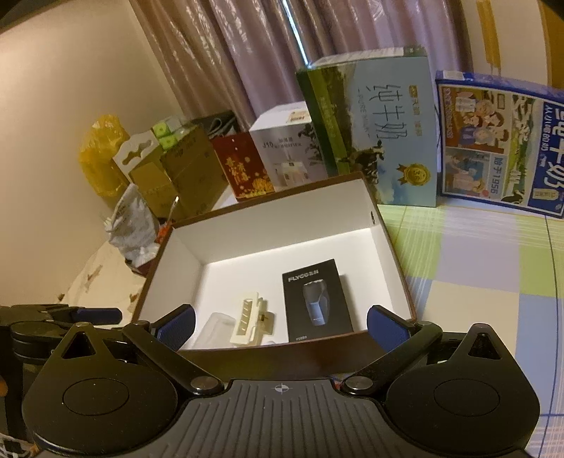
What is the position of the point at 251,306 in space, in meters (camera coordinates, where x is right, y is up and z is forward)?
(-0.046, -0.096, 0.388)

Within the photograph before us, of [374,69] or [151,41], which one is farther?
[151,41]

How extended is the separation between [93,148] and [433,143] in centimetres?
154.7

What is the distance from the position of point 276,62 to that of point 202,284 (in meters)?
1.250

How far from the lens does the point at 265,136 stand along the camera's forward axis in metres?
0.467

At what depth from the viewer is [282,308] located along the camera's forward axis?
38.8 centimetres

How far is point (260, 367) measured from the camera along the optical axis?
267mm

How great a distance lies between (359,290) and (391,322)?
27.4 cm

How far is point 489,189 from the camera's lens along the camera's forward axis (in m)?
0.357

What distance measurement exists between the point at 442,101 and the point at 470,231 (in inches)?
8.58

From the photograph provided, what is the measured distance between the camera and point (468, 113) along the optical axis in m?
0.295

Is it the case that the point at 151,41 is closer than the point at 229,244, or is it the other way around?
the point at 229,244

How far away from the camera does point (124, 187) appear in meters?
1.294

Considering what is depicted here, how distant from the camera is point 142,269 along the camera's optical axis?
102.3 centimetres

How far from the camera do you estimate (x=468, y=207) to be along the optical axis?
392mm

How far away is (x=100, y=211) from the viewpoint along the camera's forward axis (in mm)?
1400

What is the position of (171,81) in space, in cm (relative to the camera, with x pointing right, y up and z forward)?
(-77.3, 113.6, 147.9)

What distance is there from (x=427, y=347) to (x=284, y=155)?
1.510 ft

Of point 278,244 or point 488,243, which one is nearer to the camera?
point 488,243

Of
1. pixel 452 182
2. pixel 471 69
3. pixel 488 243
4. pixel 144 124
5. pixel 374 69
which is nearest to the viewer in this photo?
pixel 374 69

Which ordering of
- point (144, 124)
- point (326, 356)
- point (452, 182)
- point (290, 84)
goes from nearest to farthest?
point (326, 356), point (452, 182), point (290, 84), point (144, 124)

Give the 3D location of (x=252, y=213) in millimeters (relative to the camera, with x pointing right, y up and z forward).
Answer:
(-46, 48, 425)

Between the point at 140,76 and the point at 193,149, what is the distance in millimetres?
897
